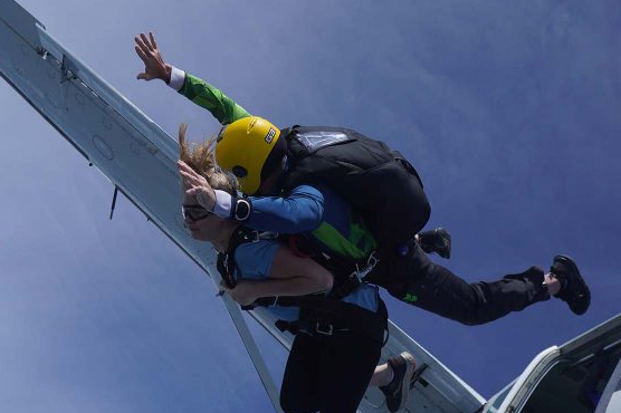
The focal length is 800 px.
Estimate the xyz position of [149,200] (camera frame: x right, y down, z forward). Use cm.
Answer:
(-178, -6, 885)

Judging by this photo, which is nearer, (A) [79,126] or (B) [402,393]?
(B) [402,393]

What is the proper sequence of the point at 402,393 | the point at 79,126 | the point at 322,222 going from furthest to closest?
1. the point at 79,126
2. the point at 402,393
3. the point at 322,222

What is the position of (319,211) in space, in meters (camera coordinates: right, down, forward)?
(0.05, 0.03, 4.61)

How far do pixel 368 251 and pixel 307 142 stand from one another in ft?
2.74

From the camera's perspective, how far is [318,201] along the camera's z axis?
4668mm

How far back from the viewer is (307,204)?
455 cm

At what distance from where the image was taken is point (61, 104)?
900 centimetres

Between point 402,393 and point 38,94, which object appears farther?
point 38,94

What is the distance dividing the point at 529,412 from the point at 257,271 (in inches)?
141

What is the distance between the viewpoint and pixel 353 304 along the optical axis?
526cm

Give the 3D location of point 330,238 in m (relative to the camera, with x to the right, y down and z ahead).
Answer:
(0.12, 0.20, 5.03)

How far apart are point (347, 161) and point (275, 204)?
2.48 feet

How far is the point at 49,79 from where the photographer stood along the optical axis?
354 inches

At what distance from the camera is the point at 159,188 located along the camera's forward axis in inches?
342

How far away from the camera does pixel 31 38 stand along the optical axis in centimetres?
900

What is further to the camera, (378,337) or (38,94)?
(38,94)

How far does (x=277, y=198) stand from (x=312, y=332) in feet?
3.79

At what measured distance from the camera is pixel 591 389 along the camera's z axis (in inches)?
259

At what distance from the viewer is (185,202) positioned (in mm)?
4669

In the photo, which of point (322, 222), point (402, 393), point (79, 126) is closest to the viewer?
point (322, 222)

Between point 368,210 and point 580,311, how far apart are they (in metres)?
2.50

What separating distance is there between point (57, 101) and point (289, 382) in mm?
4931
